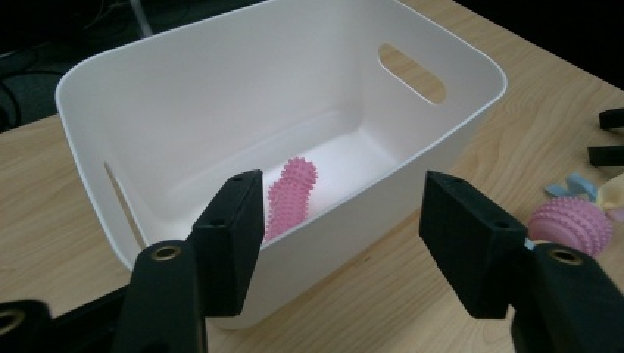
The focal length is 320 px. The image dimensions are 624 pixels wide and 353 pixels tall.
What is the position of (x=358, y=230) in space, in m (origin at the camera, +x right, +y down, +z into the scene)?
(0.031, 0.036, 0.214)

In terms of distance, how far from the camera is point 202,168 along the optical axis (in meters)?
0.330

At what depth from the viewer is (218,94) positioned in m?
0.291

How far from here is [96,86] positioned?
0.215m

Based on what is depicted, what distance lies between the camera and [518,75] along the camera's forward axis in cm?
45.9

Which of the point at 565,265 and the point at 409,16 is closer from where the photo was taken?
the point at 565,265

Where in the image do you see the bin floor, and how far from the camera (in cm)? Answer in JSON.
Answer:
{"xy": [336, 174], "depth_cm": 33.8}

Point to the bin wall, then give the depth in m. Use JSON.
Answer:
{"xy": [471, 62], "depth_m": 0.235}

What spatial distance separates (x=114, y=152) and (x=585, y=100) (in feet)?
1.851

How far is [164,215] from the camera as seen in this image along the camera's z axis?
298mm

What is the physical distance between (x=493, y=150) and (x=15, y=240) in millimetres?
499

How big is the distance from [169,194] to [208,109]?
9.2 cm

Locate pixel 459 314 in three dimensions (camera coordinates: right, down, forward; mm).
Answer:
(125, 116, 269)

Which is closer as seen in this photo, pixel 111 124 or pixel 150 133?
pixel 111 124

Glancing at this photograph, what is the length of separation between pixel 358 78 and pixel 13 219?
365mm

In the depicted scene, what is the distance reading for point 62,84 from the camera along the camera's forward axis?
0.624ft

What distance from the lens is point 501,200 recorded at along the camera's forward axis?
335mm

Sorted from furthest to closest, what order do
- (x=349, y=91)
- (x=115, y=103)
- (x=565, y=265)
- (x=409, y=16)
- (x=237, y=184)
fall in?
1. (x=349, y=91)
2. (x=409, y=16)
3. (x=115, y=103)
4. (x=237, y=184)
5. (x=565, y=265)

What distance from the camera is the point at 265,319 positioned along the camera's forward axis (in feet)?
0.855
